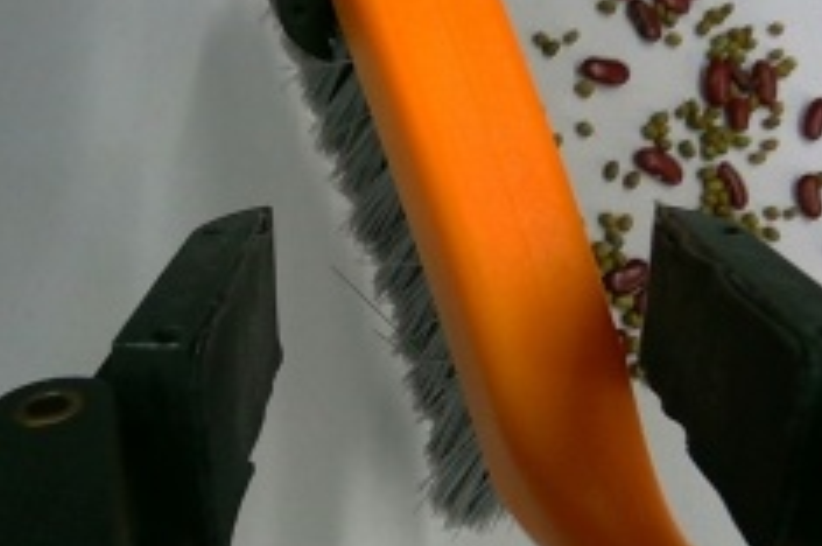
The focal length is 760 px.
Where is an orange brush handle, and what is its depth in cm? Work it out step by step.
Position in the image: (428, 29)
Opposite edges: (419, 255), (572, 195)
Size in pixels = sqrt((572 - 419)^2 + (255 - 195)^2) = 164 px
True size: about 1.8 cm
Distance = focal length * true size / size in pixels = 760 * 1.8 / 164 = 8.3 cm
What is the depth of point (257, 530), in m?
0.176
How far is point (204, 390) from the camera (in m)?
0.068
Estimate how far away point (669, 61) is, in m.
0.242
